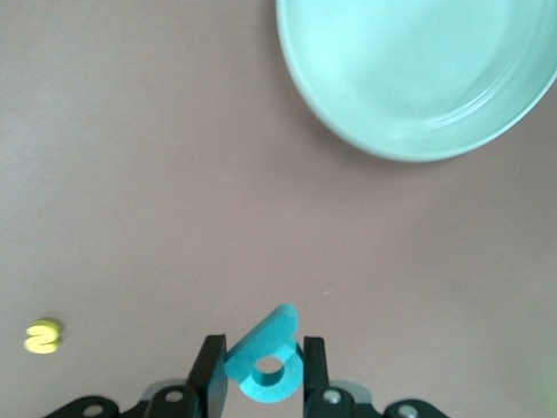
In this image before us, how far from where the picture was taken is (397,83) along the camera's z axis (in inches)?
11.71

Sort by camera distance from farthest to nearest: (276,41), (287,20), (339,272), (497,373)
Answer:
(497,373), (339,272), (276,41), (287,20)

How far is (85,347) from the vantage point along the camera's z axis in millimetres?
353

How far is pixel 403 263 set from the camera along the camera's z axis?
0.357 m

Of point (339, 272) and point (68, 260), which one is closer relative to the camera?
point (68, 260)

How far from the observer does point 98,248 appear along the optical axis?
323 millimetres

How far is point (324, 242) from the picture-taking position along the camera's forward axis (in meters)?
0.342

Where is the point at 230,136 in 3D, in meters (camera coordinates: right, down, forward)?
(-0.033, -0.050, 0.303)

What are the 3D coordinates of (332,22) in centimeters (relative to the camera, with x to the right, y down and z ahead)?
(3.4, -11.9, 27.9)

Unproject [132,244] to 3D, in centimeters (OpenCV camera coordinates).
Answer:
(-10.5, 2.5, 32.5)

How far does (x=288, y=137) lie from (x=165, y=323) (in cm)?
17.5

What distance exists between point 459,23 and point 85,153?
0.863 feet

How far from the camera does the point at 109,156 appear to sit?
0.300m

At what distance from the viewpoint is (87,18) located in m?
0.267

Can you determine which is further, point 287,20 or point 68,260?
point 68,260

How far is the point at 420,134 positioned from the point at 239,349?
0.709 ft

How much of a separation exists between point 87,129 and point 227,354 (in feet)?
0.661

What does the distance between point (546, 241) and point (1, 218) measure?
419 millimetres

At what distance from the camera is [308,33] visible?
10.85 inches

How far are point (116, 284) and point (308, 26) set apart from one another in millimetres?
228

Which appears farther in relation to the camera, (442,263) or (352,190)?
(442,263)

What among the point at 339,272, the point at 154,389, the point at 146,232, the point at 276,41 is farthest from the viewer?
the point at 339,272

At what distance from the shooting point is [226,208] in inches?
12.70
